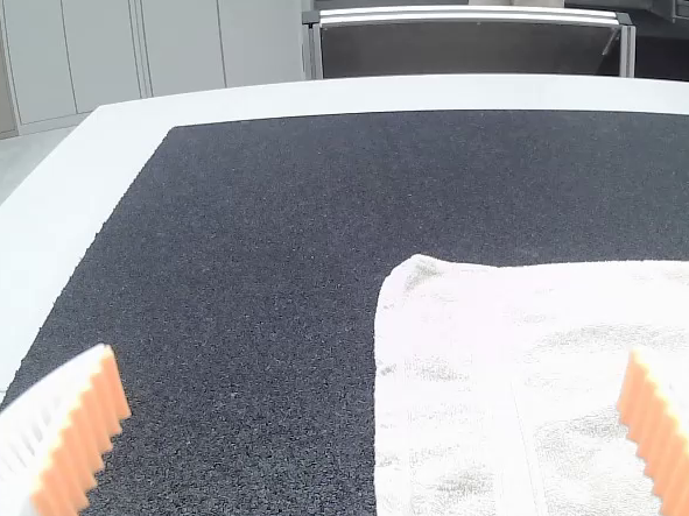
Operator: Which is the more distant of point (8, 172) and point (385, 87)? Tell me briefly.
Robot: The more distant is point (8, 172).
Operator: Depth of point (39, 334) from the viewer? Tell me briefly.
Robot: The camera is 45.0 centimeters from point (39, 334).
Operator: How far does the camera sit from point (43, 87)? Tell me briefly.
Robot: Close to 349.0 centimeters.
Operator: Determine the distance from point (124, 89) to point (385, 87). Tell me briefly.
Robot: ~316.3 centimeters
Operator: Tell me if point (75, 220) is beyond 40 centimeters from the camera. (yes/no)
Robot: Yes
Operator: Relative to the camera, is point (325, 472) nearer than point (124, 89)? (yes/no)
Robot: Yes
